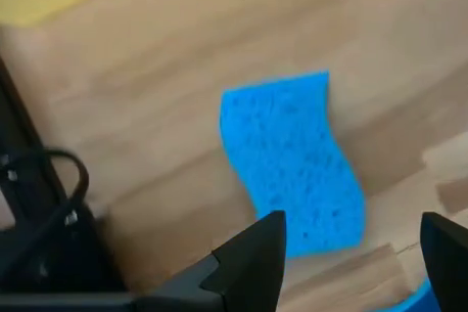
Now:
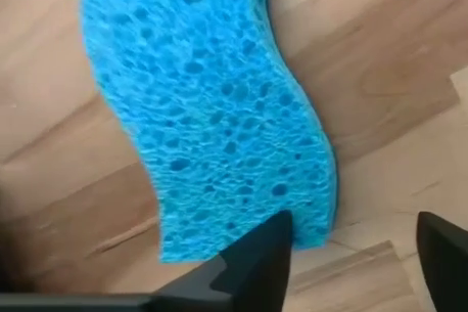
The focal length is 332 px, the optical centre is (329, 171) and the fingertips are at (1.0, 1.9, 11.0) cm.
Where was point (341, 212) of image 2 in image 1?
[364, 226]
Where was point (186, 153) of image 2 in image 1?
[280, 192]
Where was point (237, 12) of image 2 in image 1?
[317, 117]
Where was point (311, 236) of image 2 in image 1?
[352, 239]
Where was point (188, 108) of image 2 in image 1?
[283, 167]
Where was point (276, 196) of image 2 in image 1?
[334, 217]
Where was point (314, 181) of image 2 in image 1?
[357, 207]
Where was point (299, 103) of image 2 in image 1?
[351, 167]
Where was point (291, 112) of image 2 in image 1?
[347, 171]
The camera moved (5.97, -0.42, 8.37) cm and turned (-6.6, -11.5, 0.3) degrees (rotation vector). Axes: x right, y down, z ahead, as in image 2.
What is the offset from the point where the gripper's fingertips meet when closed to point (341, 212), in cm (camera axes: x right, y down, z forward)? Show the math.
Same point in image 1: (364, 226)
Lens distortion: small
Corrected for the turn = (364, 226) rotated by (6.6, 11.5, -0.3) degrees = (433, 188)
Parallax in x = 433 − 341 = 92 px
Pixels from centre = 433 − 329 = 104 px
Depth = (focal length × move right − pixels from centre × move ahead) / parallax = (332 × 5.97 − 104 × 8.37) / 92 = (1982.04 − 870.48) / 92 = 1111.56 / 92 = 12.1 cm
Right of the camera = (x − centre x) × depth / focal length = (341 − 329) × 12.1 / 332 = 0.4 cm
Down from the camera = (y − centre y) × depth / focal length = (212 − 171) × 12.1 / 332 = 1.5 cm
Offset = (right, down, depth) − fingertips = (0.4, 1.5, 12.1) − (1.0, 1.9, 11.0) = (-0.6, -0.4, 1.1) cm
Between the fingers? maybe
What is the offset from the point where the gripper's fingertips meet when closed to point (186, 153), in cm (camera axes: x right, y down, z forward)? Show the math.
Same point in image 1: (280, 192)
Lens distortion: small
Corrected for the turn = (280, 192) rotated by (6.6, 11.5, -0.3) degrees = (347, 154)
Parallax in x = 347 − 186 = 161 px
Pixels from centre = 347 − 329 = 18 px
Depth = (focal length × move right − pixels from centre × move ahead) / parallax = (332 × 5.97 − 18 × 8.37) / 161 = (1982.04 − 150.66) / 161 = 1831.38 / 161 = 11.4 cm
Right of the camera = (x − centre x) × depth / focal length = (186 − 329) × 11.4 / 332 = -4.9 cm
Down from the camera = (y − centre y) × depth / focal length = (153 − 171) × 11.4 / 332 = -0.6 cm
Offset = (right, down, depth) − fingertips = (-4.9, -0.6, 11.4) − (1.0, 1.9, 11.0) = (-5.9, -2.5, 0.4) cm
Between the fingers? no
